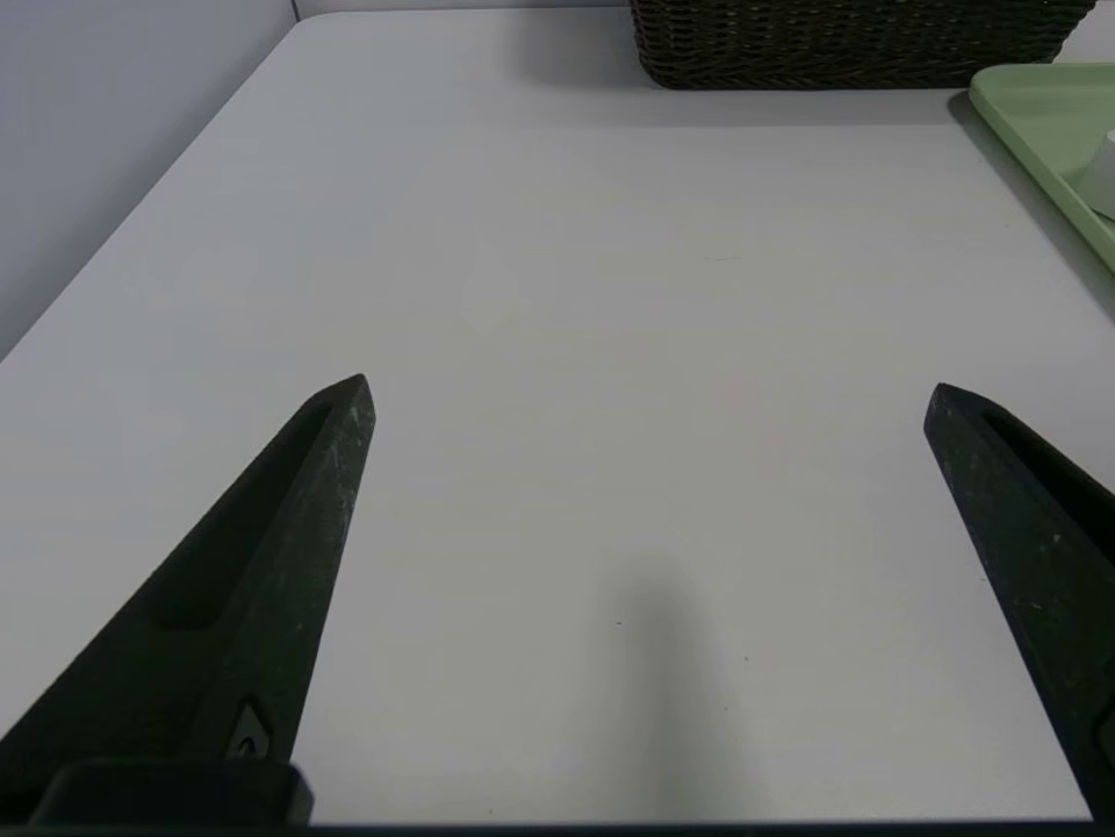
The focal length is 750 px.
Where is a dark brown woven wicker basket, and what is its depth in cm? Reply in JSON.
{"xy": [792, 44], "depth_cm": 41.0}
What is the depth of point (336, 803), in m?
0.164
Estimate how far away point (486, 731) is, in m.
0.174
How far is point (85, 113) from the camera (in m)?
0.344
